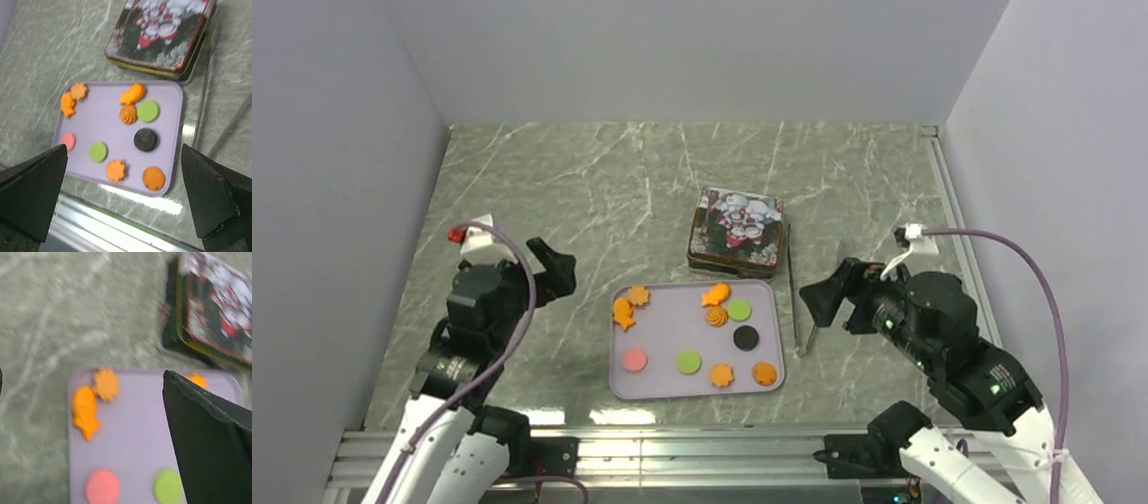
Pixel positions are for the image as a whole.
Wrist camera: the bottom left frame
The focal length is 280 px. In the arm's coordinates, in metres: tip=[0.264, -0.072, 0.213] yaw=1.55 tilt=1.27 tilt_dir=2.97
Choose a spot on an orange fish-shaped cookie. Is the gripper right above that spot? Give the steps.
Orange fish-shaped cookie: pixel (87, 413)
Spot straight below the gripper: (10, 412)
Offset right in the picture ≈ 0.086 m
Offset up in the picture ≈ 0.003 m
Picture right, in the arm's axes = (cos(yaw), sin(yaw)) = (cos(1.55), sin(1.55)) = (0.021, 1.000)
Picture up, in the arm's axes = (-sin(yaw), cos(yaw)) = (-1.000, 0.021)
Move = offset right * picture right + offset up * picture up = 0.086 * (0.021, 1.000) + 0.003 * (-1.000, 0.021) = (-0.001, 0.086) m
Goal = tip + move = (0.264, -0.072) + (-0.001, 0.086) = (0.263, 0.014) m
Length of the move = sqrt((-0.001)^2 + 0.086^2) = 0.086 m
Lined up (within 0.02 m)? 0.086 >= 0.02, so no
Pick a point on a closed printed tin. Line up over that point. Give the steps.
Closed printed tin: pixel (220, 307)
Spot straight below the gripper: (10, 412)
Offset right in the picture ≈ 0.279 m
Offset up in the picture ≈ 0.163 m
Picture right, in the arm's axes = (cos(yaw), sin(yaw)) = (cos(1.55), sin(1.55)) = (0.021, 1.000)
Picture up, in the arm's axes = (-sin(yaw), cos(yaw)) = (-1.000, 0.021)
Move = offset right * picture right + offset up * picture up = 0.279 * (0.021, 1.000) + 0.163 * (-1.000, 0.021) = (-0.157, 0.282) m
Goal = tip + move = (0.264, -0.072) + (-0.157, 0.282) = (0.107, 0.210) m
Length of the move = sqrt((-0.157)^2 + 0.282^2) = 0.323 m
Lined up to begin with (within 0.02 m)? 0.323 >= 0.02, so no
